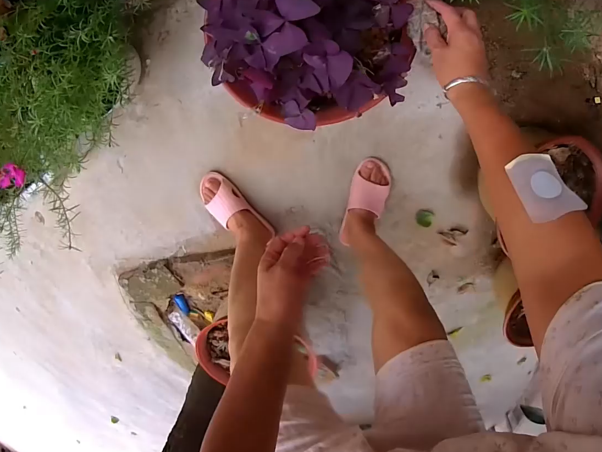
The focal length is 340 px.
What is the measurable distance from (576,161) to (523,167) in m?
0.564

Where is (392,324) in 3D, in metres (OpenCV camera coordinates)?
(0.143, 0.158, 0.512)

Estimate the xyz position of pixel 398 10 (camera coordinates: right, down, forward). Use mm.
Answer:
(107, -269, 347)

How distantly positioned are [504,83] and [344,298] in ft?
2.574

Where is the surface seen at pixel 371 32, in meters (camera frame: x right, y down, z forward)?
(0.102, -0.321, 0.487)

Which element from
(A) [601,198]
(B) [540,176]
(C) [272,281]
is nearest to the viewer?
(B) [540,176]

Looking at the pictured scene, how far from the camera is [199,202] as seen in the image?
3.001 ft

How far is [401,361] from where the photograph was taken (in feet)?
1.503

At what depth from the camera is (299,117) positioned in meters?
0.473

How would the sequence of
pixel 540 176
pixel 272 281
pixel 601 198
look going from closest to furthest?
pixel 540 176 < pixel 272 281 < pixel 601 198

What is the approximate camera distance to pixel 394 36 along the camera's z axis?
479 millimetres

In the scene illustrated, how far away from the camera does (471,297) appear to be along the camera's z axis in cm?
111.6

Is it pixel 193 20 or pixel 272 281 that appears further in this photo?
pixel 193 20

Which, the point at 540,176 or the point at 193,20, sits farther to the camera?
the point at 193,20

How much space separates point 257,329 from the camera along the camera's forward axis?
379mm

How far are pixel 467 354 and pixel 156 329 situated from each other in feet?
4.267

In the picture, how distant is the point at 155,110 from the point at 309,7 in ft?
2.057

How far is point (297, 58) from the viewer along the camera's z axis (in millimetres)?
372

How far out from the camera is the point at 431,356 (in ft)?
1.451

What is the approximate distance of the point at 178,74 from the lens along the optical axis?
2.418 ft

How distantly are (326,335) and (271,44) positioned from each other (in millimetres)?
977

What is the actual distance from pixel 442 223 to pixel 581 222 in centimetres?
75.8
